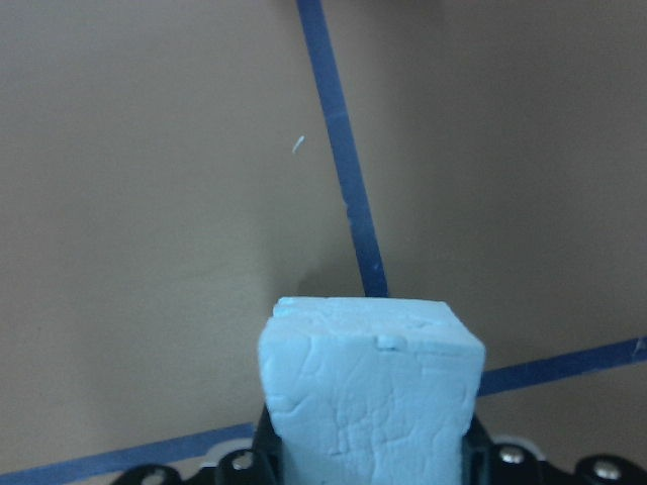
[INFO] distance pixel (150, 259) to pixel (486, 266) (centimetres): 14.2
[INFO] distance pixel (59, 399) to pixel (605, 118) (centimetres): 25.9
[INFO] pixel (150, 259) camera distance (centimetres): 20.0
